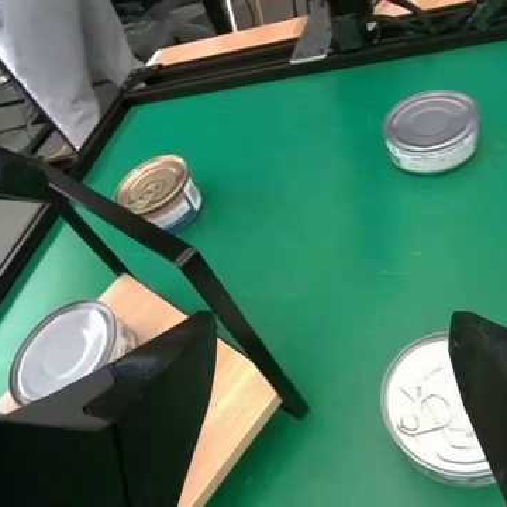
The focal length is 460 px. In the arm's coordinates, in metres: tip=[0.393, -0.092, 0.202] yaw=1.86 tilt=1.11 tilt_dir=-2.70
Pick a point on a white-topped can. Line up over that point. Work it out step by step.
White-topped can: at (441, 420)
Going straight down, the gripper lands: below the picture
Offset right in the picture ≈ 0.026 m
Offset up in the picture ≈ 0.046 m
Picture right, in the arm's axes = (cos(yaw), sin(yaw)) = (cos(1.86), sin(1.86)) = (-0.285, 0.958)
Picture up, in the arm's axes = (-sin(yaw), cos(yaw)) = (-0.958, -0.285)
Move = offset right × picture right + offset up × picture up = 0.026 × (-0.285, 0.958) + 0.046 × (-0.958, -0.285) = (-0.051, 0.012) m
Target = tip + move = (0.393, -0.092) + (-0.051, 0.012) = (0.342, -0.080) m
Distance to move = √((-0.051)² + 0.012²) = 0.052 m
Lined up before the move (within 0.02 m)? 0.052 ≥ 0.02, so no
